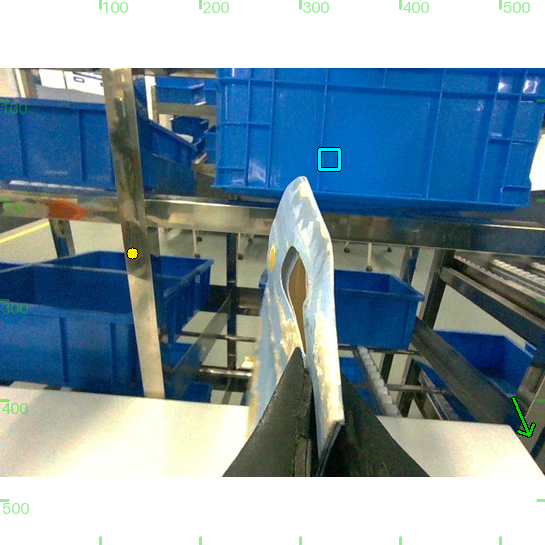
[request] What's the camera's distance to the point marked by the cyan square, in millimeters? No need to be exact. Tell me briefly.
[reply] Somewhere near 423 millimeters.
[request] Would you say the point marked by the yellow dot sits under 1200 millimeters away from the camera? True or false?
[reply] true
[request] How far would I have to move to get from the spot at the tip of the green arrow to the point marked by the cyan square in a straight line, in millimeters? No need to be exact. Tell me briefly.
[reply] 582 millimeters or so.
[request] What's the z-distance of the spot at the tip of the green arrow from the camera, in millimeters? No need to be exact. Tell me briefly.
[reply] Maybe 587 millimeters.
